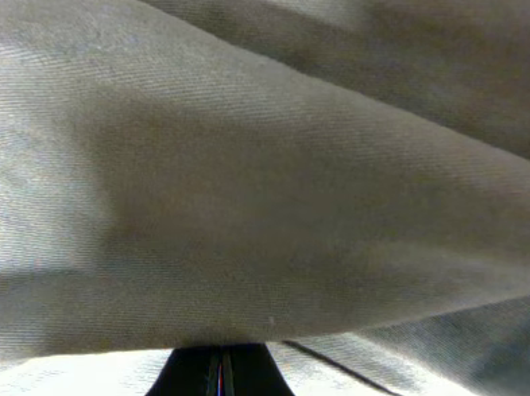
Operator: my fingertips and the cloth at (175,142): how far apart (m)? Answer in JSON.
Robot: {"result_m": 0.043}
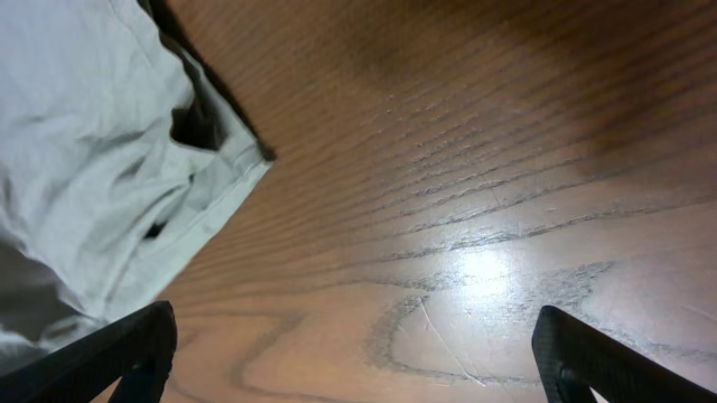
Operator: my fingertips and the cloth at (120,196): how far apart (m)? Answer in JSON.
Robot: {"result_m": 0.239}
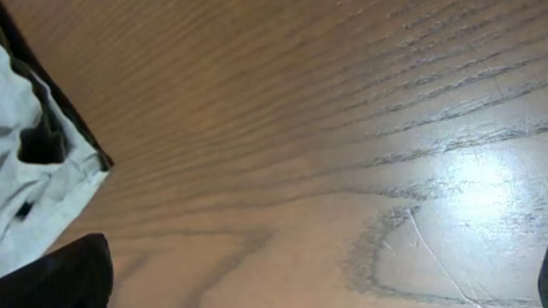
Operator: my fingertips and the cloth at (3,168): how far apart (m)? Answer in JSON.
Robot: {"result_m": 0.309}
